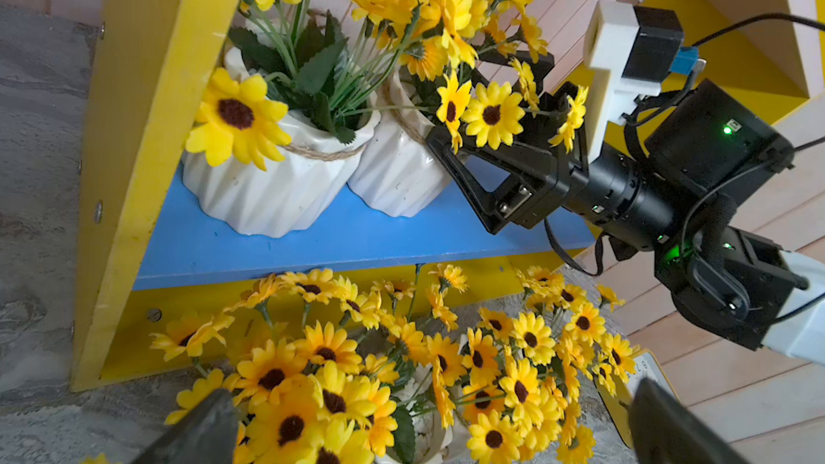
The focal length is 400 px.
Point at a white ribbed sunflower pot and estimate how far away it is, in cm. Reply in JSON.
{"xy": [271, 203], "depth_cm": 20.9}
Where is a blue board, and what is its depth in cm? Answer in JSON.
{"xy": [196, 252], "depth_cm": 20.3}
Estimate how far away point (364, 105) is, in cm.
23.4
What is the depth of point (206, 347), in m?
0.208
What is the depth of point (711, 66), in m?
0.430
